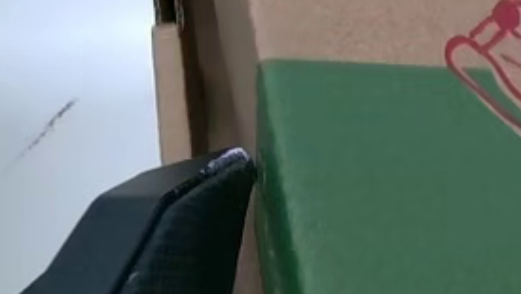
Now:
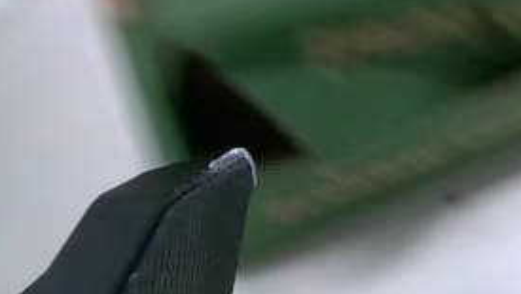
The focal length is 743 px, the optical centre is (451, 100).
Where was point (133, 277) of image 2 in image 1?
on the gripper
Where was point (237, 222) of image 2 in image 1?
on the gripper
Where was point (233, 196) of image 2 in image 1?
on the gripper
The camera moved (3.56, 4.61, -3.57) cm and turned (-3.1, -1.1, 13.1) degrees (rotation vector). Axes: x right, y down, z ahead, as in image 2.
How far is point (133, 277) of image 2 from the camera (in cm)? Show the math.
In image 1: it moves with the camera, so can't triangulate
Depth ≈ 6.4 cm
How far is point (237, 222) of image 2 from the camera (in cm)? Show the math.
In image 1: it moves with the camera, so can't triangulate
Depth ≈ 9.5 cm
